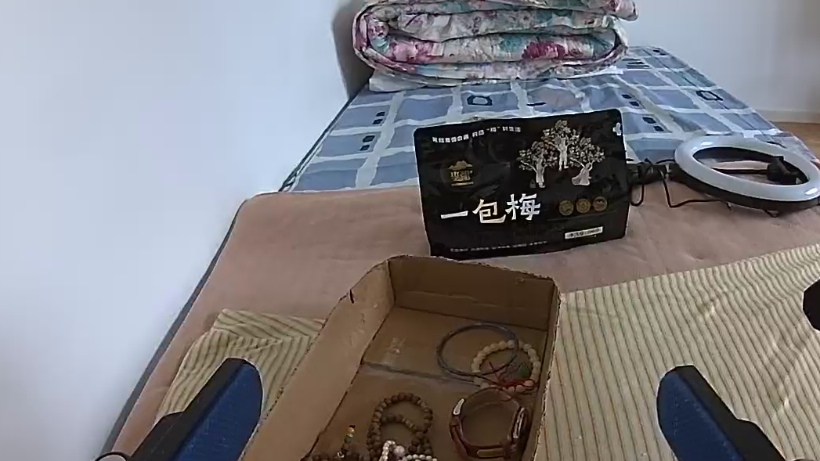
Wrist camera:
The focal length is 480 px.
Tell me how wide the black snack bag is.
(A) 15 centimetres
(B) 24 centimetres
A

the depth at the black snack bag?
(A) 53 centimetres
(B) 99 centimetres
A

What does the black snack bag measure lengthwise?
(A) 23 centimetres
(B) 45 centimetres
A

How far would I have to move to get from the brown watch seen at <481, 401> to the black snack bag seen at <511, 185> in a straight line?
(A) 25 centimetres
(B) 39 centimetres
A

